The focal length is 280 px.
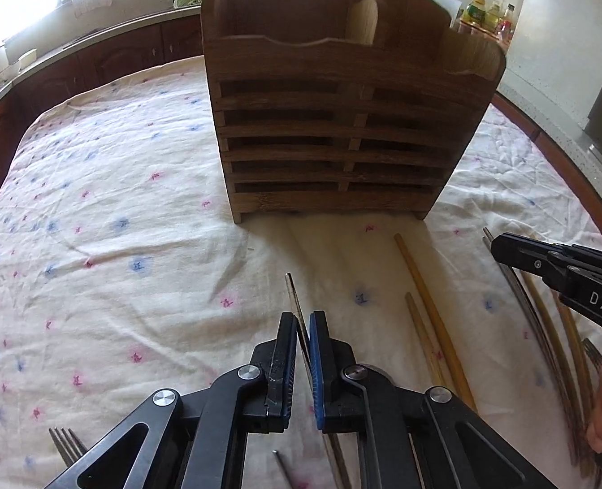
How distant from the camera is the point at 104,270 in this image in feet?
0.482

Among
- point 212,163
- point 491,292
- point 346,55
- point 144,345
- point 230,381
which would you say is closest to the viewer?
point 230,381

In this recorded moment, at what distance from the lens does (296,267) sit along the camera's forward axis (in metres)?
0.162

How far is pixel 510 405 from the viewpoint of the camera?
0.115 meters

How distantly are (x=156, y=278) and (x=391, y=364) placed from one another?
143 millimetres

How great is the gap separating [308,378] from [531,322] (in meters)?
0.174

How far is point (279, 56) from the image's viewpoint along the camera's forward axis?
0.094 meters

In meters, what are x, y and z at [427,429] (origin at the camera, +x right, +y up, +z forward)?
(0.033, -0.048, 0.055)

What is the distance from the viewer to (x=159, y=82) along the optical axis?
0.971 feet

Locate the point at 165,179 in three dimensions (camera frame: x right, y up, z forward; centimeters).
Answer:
(-10.7, 5.1, 19.6)

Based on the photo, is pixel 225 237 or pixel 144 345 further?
pixel 225 237

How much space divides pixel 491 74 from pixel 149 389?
24.3 centimetres

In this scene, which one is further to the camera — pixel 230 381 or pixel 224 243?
pixel 224 243

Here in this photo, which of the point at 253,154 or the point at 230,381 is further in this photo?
the point at 253,154

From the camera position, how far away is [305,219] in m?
0.183

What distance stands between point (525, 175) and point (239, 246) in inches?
13.68

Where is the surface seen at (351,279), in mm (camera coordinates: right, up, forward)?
(30, -20, 161)

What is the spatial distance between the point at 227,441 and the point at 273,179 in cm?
13.1

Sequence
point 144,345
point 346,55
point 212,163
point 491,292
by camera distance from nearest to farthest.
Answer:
point 346,55, point 144,345, point 491,292, point 212,163

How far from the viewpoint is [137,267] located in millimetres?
152

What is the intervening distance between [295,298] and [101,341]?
0.118 m

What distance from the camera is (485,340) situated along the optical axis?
0.465ft

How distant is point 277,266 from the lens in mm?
161
